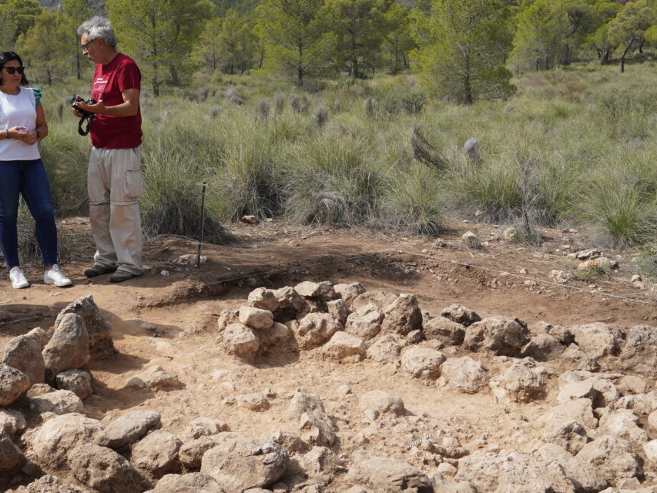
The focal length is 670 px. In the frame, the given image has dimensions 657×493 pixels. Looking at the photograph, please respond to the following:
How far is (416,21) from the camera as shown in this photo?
922 inches

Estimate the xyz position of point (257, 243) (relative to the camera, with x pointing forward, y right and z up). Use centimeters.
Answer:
(614, -65, 2)

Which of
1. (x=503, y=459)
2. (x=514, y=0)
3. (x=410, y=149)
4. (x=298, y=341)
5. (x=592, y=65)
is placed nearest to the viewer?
(x=503, y=459)

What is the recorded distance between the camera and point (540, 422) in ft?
9.55

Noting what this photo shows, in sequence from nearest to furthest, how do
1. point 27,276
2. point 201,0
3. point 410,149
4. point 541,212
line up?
point 27,276, point 541,212, point 410,149, point 201,0

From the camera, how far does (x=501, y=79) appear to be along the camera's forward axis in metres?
19.7

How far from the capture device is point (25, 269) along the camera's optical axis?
4.87 meters

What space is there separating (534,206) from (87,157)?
17.1ft

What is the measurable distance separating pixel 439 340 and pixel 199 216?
309cm

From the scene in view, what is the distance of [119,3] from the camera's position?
21.9 m

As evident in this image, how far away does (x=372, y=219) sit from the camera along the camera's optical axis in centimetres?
670

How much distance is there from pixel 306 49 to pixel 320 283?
2115 centimetres

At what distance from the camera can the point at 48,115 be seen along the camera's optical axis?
45.0ft

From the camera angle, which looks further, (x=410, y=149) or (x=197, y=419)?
(x=410, y=149)

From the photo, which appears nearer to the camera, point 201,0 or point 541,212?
point 541,212

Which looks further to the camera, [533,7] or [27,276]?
[533,7]

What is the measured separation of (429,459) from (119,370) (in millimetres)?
1707

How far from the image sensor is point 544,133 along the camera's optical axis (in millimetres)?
12385

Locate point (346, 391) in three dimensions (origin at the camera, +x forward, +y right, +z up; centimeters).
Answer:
(325, 8, -70)

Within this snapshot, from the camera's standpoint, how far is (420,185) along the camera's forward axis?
22.6 feet

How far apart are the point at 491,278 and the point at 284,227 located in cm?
228

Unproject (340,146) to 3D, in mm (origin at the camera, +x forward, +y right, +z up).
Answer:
(7360, 122, 1087)

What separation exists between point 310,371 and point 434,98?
17.0 m
